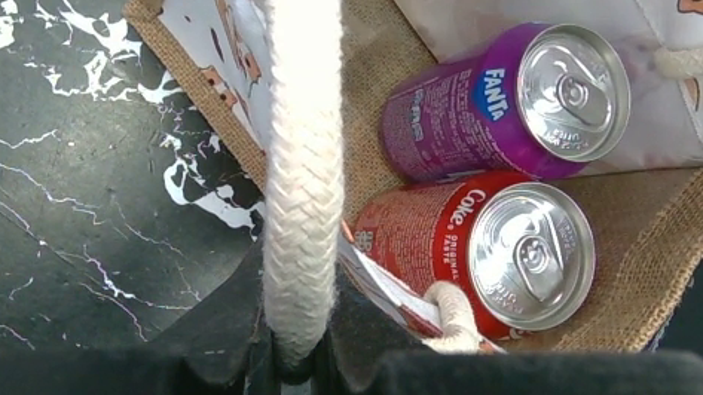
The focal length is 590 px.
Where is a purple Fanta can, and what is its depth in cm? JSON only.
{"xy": [537, 104], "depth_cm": 21.7}
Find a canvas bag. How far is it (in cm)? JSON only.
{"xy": [656, 220], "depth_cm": 22.3}
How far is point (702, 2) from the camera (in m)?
0.20
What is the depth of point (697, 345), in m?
0.38
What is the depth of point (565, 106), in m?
0.22
